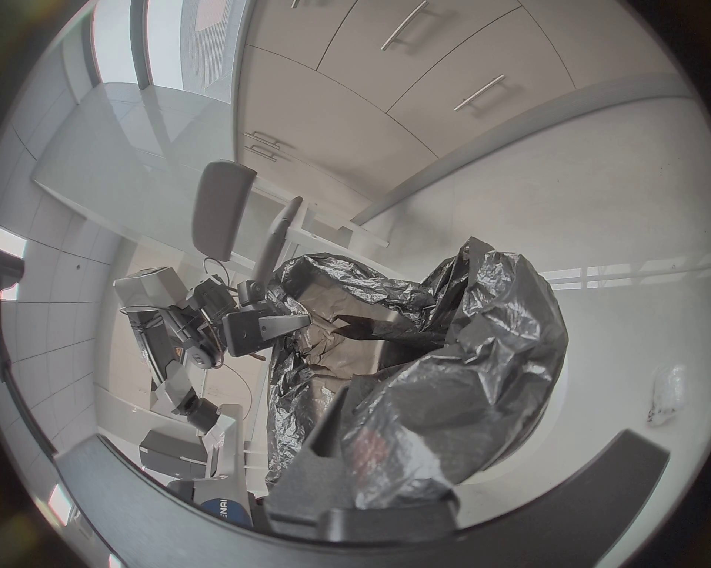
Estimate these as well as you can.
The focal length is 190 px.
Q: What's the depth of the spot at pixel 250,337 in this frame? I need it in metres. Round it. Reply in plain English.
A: The spot at pixel 250,337 sits about 0.21 m away.
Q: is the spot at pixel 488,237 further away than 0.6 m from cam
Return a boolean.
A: false
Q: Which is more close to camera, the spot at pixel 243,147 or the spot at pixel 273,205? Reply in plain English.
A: It looks like the spot at pixel 243,147 is nearer.
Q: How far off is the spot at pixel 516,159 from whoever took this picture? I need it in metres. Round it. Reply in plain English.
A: 0.38 m or so.
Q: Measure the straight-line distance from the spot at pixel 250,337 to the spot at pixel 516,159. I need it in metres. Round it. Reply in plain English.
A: Estimated: 0.74 m.
